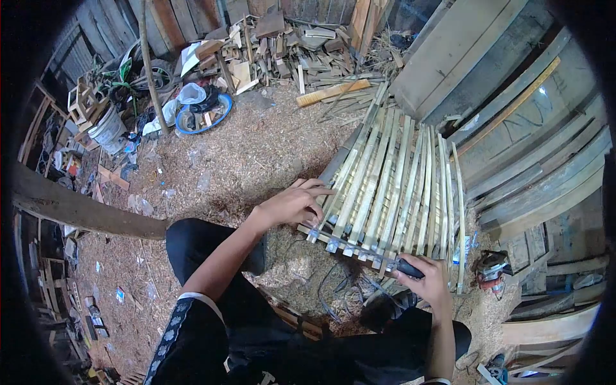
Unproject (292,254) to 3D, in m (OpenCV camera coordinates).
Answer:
(-0.095, 0.235, 0.807)

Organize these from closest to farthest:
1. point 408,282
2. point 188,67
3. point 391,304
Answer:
1. point 408,282
2. point 391,304
3. point 188,67

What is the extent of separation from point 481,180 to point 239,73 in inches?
63.29

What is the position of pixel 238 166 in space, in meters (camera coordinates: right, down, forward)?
(-0.386, -0.158, 0.930)

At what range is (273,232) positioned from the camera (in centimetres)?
82.8

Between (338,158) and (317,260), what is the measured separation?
1.453 ft

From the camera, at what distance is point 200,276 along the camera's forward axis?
29.8 centimetres

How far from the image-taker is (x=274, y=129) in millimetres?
1014

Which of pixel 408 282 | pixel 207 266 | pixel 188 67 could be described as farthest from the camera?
pixel 188 67

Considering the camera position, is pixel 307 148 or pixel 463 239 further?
pixel 307 148

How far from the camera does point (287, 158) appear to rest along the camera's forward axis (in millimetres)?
932

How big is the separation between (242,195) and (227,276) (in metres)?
0.596

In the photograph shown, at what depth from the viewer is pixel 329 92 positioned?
1.043m

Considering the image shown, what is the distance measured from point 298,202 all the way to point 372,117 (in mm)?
406

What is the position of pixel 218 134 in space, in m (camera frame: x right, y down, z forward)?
(-0.570, -0.373, 1.017)

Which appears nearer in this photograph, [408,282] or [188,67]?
[408,282]

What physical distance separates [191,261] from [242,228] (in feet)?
0.433

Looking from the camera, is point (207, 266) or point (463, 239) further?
point (463, 239)

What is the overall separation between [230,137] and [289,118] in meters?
0.354

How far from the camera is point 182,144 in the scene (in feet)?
3.275

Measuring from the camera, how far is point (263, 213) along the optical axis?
385 millimetres

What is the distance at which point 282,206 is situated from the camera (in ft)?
1.314

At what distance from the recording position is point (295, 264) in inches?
31.39
